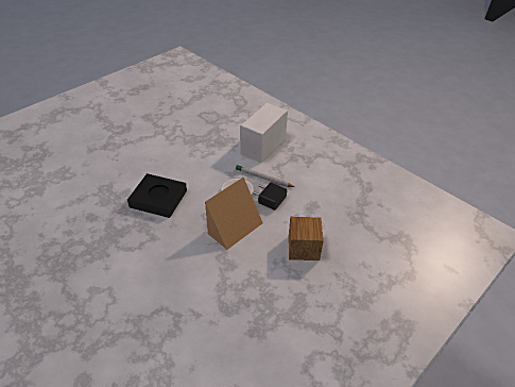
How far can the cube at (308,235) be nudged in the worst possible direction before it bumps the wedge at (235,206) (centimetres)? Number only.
4.5
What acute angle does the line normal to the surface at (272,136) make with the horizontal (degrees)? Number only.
0
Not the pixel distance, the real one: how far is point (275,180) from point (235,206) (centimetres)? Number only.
11.9
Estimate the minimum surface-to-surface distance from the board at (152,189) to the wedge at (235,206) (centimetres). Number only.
6.8
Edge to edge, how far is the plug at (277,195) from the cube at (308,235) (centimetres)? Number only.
5.4
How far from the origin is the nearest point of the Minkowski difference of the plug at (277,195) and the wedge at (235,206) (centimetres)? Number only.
2.3
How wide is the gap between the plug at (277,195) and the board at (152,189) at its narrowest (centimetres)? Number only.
10.6
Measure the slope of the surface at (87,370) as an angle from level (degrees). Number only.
0
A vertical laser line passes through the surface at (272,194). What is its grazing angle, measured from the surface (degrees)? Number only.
88
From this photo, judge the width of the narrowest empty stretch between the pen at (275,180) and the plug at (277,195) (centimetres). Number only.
1.6
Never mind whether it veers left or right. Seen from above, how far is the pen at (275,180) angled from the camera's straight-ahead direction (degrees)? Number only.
65
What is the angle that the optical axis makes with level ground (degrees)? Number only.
44
